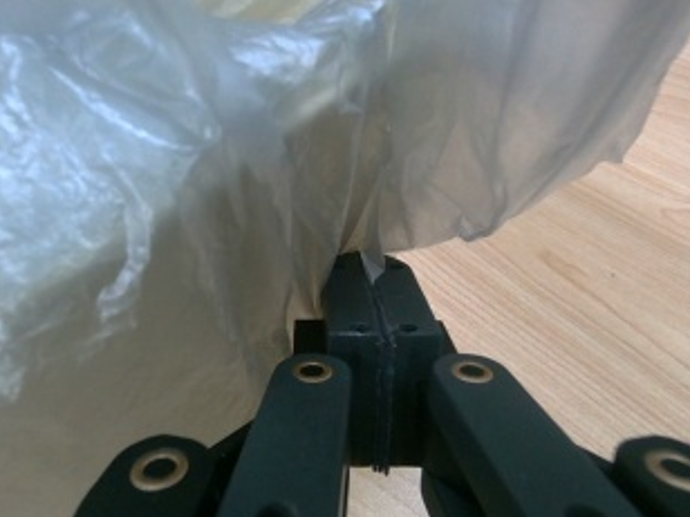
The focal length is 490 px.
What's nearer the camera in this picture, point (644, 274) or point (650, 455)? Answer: point (650, 455)
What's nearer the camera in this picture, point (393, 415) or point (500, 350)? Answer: point (393, 415)
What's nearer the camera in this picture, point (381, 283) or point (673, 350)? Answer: point (381, 283)
